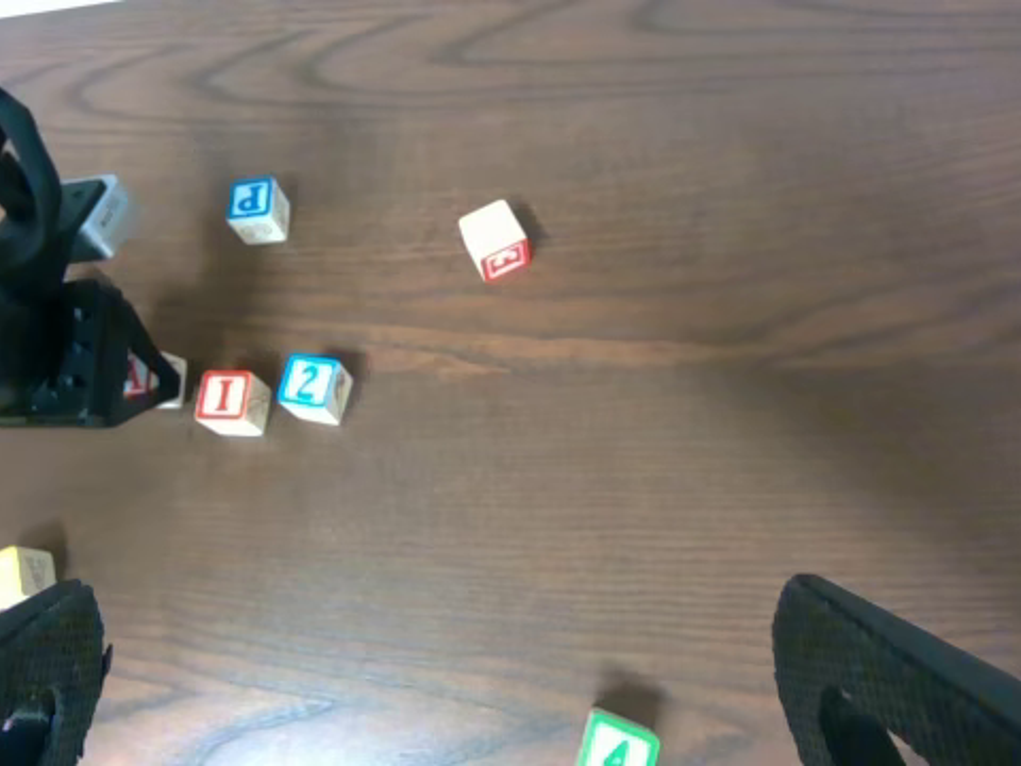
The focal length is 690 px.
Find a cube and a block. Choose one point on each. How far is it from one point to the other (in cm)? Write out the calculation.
Cube: pixel (260, 209), depth ≈ 43.4 cm
Block: pixel (492, 232), depth ≈ 39.8 cm
Offset across the image ≈ 14.4 cm
Depth offset = 43.4 − 39.8 = 3.6 cm
Total distance = √(offset across the image² + depth offset²) = √(14.4² + 3.6²) = 14.8 cm
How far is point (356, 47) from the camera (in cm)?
51.1
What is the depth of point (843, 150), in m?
0.406
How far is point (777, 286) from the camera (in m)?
0.385
